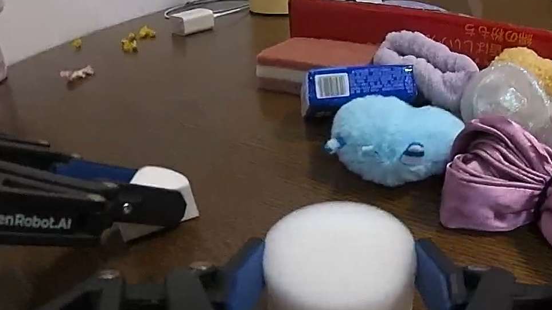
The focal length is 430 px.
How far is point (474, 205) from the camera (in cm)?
20.2
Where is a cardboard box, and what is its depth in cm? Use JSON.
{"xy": [484, 22], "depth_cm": 33.5}
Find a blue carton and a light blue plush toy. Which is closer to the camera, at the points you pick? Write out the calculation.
Blue carton: pixel (327, 89), depth ≈ 27.8 cm
Light blue plush toy: pixel (388, 141), depth ≈ 22.7 cm
Depths: 22.7 < 27.8
Closer to the camera: light blue plush toy
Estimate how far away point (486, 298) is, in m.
0.08
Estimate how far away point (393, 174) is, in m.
0.23
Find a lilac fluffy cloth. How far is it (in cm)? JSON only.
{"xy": [442, 74], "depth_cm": 29.3}
